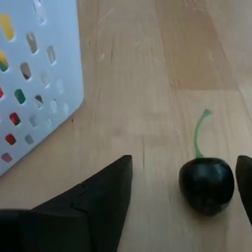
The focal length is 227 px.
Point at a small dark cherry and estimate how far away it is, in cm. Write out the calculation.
Location: (206, 183)
Endpoints: (179, 173), (220, 158)
Apparent size = sqrt((220 - 179)^2 + (173 - 158)^2) = 44 px
True size: about 1.7 cm
Depth = focal length * true size / apparent size = 227 * 1.7 / 44 = 8.8 cm
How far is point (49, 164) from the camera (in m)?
0.095
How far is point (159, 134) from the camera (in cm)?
10.5
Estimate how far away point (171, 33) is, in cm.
15.1
